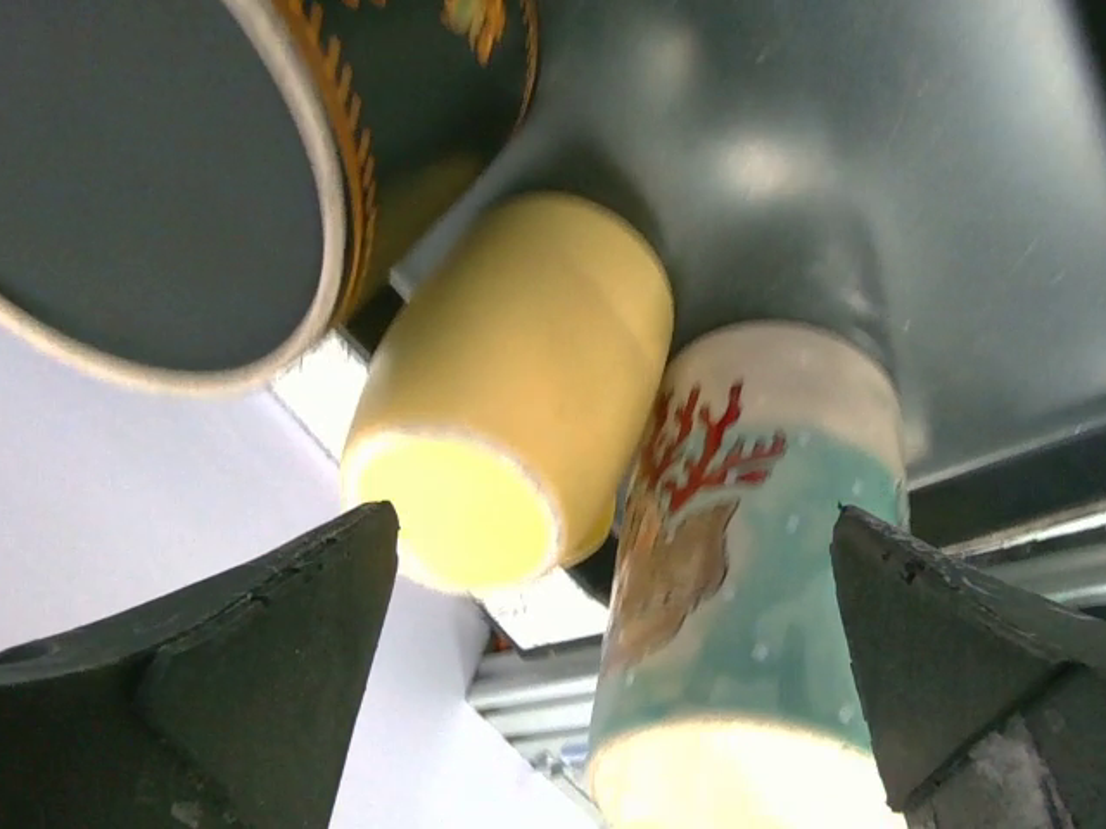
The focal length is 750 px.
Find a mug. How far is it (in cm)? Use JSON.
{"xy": [517, 361], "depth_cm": 17.5}
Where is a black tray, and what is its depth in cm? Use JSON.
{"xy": [925, 177], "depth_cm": 20.7}
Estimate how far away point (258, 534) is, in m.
0.35
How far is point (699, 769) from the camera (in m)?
0.16
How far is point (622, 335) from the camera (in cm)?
20.5
